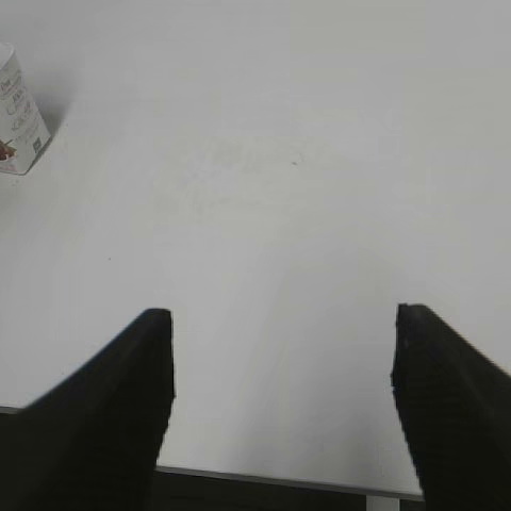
how far forward must the claw go to be level with the bottle at pixel (1, 106)
Roughly is fine.

Approx. 0.31 m

In which lateral direction, left or right, does the bottle at pixel (1, 106) sit relative to the gripper?

Left

